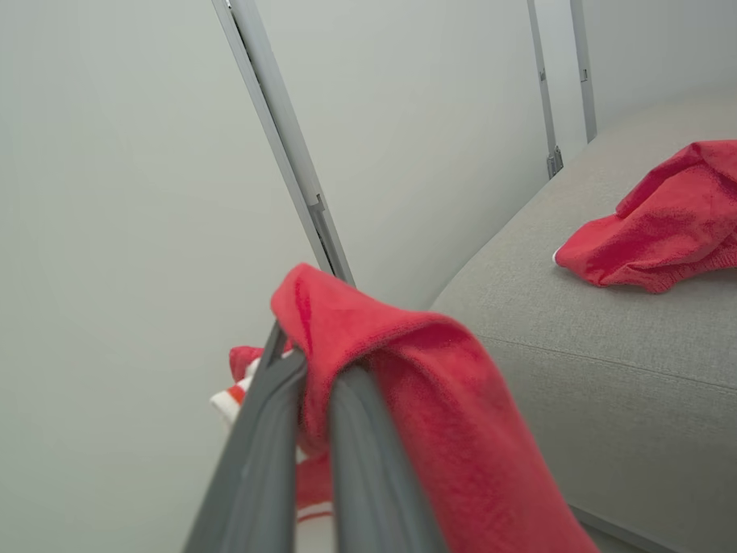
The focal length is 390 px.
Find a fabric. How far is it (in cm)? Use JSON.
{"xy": [686, 228], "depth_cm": 36.3}
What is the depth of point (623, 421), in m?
0.371
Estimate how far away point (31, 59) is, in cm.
44.8
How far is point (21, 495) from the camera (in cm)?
46.9
